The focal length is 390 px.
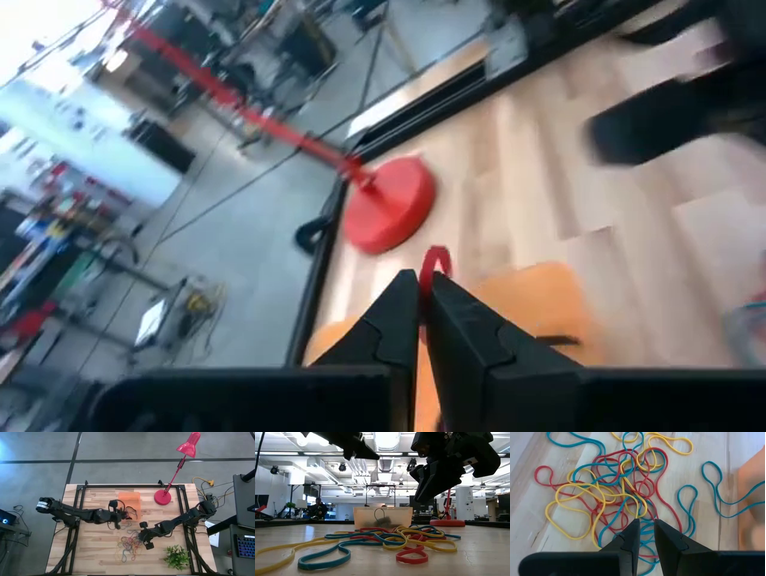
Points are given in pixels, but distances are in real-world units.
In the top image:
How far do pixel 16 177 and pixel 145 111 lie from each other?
4.807ft

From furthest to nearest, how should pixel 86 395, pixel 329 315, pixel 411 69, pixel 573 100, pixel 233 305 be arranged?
pixel 411 69 → pixel 233 305 → pixel 86 395 → pixel 329 315 → pixel 573 100

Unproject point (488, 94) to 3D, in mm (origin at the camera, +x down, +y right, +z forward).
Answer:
(-177, 144, 545)

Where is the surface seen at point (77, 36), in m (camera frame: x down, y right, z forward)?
(-2.010, -3.402, 4.218)

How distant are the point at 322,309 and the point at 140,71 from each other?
5421 millimetres

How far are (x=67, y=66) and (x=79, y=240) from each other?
2.656m

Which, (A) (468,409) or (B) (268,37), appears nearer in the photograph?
(A) (468,409)

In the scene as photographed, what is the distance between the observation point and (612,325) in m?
0.277

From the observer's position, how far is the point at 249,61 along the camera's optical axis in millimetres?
4434

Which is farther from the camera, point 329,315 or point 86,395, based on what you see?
point 86,395

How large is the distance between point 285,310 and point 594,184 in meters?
2.068

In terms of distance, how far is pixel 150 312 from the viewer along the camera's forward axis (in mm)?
3177

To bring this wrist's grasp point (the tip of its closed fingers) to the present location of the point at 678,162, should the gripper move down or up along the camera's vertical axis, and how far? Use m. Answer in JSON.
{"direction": "up", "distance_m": 0.066}

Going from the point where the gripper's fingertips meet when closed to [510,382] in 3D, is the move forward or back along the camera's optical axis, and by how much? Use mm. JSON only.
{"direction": "back", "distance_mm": 59}

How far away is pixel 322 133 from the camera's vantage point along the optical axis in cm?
338.9

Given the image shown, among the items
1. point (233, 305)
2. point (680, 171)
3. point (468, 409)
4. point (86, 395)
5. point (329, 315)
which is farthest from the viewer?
point (233, 305)

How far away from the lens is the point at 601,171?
0.358m

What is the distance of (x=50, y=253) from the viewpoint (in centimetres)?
263.3

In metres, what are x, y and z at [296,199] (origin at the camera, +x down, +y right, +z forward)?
(-0.152, -0.690, 2.969)

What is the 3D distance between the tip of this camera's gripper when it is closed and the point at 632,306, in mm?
239

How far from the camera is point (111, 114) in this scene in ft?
14.904

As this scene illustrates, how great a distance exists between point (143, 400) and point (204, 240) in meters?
4.146

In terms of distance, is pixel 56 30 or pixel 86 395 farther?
pixel 56 30

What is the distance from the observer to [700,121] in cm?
16.4

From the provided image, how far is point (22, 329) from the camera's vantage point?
2.555m

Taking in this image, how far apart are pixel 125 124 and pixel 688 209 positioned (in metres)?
5.652

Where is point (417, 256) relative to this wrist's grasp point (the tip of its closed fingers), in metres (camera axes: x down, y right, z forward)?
(0.023, 0.026, 0.345)
